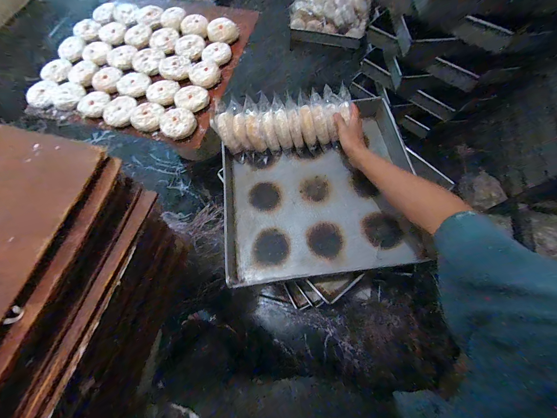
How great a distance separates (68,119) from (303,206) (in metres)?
0.736

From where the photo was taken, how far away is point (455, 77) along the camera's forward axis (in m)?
0.688

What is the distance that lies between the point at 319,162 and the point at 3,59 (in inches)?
83.33

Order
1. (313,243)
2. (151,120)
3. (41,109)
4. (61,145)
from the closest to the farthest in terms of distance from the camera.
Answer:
(61,145)
(313,243)
(151,120)
(41,109)

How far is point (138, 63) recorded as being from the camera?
0.708 m

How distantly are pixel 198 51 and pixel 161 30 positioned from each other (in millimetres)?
162

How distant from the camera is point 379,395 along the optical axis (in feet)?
2.256

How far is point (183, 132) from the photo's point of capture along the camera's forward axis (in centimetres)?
60.1

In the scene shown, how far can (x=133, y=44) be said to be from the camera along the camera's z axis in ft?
2.415

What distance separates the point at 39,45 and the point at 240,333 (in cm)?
220.9

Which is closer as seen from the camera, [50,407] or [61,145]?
[50,407]

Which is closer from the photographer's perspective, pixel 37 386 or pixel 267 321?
pixel 37 386

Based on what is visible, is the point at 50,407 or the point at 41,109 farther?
the point at 41,109

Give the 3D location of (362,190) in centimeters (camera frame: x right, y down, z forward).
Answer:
(19.9, -4.3, 55.5)

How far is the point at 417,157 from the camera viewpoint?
0.577 m

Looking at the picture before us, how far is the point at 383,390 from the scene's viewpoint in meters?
0.692

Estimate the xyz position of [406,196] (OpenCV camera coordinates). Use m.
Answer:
(0.232, -0.023, 0.425)

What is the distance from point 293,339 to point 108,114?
870mm

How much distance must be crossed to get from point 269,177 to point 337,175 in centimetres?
16.6

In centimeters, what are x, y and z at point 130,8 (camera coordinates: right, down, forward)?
(-50.2, -67.9, 79.4)

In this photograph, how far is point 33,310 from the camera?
0.202 m

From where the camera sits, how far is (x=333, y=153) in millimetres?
582

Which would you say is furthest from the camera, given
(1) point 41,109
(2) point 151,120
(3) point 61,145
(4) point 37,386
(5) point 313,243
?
(1) point 41,109
